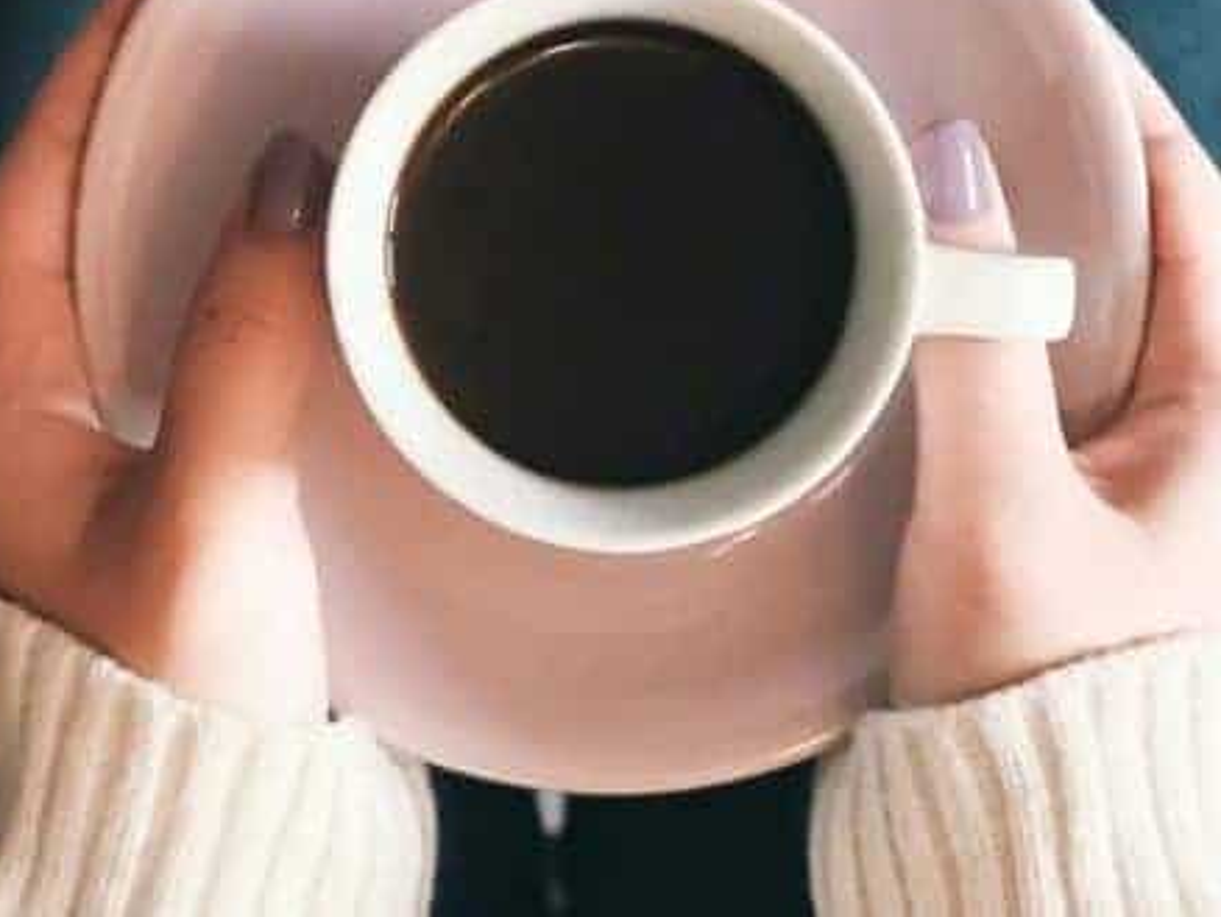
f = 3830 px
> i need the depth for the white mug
About 20.3 in from the camera.
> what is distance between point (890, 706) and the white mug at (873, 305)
2.6 in
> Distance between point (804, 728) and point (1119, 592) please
Looks like 2.0 in.
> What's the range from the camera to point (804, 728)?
That's 21.6 in.
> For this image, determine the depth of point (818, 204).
20.9 in.
